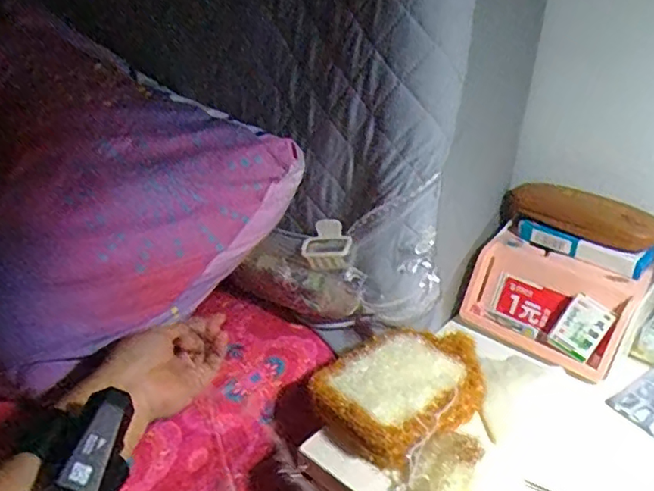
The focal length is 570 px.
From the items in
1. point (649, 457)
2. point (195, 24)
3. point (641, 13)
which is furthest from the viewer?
point (641, 13)

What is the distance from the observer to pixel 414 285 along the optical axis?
1.881ft

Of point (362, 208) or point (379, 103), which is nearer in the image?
point (379, 103)

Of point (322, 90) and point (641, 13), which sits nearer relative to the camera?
point (322, 90)

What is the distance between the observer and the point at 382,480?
0.47 meters

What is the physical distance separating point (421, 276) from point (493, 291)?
0.12 metres

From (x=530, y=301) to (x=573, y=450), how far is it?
0.579 feet

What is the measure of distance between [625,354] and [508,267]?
5.85 inches

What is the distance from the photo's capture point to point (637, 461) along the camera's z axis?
0.48 m

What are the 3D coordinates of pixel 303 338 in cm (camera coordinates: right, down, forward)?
(-2.6, 10.3, 63.7)

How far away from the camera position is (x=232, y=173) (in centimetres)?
53.9

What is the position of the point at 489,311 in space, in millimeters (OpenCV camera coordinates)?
(181, 73, 639)

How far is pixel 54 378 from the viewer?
528mm

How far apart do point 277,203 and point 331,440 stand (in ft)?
0.73

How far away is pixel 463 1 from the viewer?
0.46 m

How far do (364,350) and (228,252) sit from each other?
6.47 inches

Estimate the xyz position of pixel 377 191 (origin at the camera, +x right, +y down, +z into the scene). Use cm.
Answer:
(4.7, -5.0, 53.3)

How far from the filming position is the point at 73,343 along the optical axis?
52.6cm

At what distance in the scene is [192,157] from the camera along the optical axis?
0.53 meters

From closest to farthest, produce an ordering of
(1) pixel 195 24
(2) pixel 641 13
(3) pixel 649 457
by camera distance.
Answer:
(3) pixel 649 457, (1) pixel 195 24, (2) pixel 641 13

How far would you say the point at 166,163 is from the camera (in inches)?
20.68

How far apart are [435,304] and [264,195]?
219 mm
